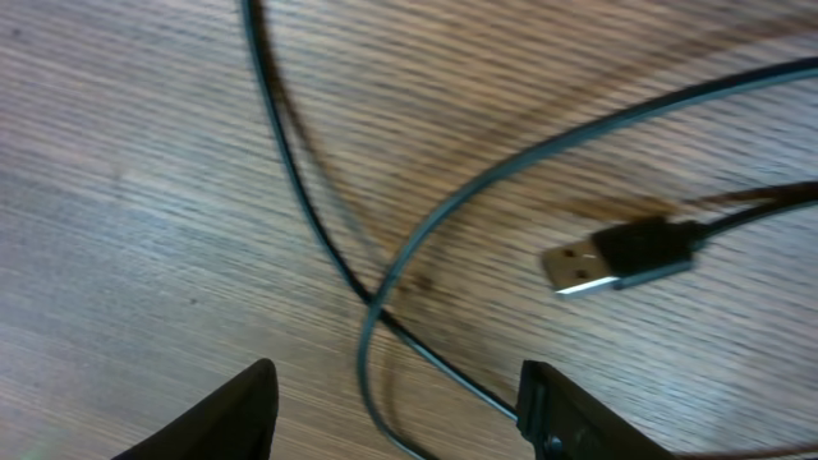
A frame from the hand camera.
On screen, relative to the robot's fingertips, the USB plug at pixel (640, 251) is higher.
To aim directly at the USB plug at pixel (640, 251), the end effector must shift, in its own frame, up.
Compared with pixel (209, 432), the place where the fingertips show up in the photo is higher.
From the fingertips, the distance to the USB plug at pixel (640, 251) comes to 6.0 cm.
